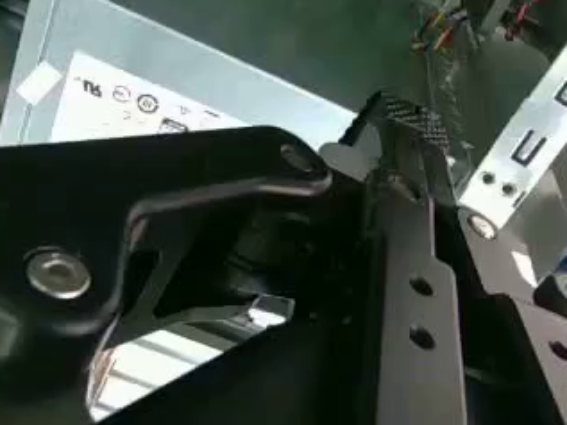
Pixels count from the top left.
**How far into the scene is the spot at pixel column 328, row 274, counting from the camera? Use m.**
0.117 m

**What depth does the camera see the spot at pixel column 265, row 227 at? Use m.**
0.111 m

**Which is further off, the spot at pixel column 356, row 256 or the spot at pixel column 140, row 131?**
The spot at pixel column 140, row 131

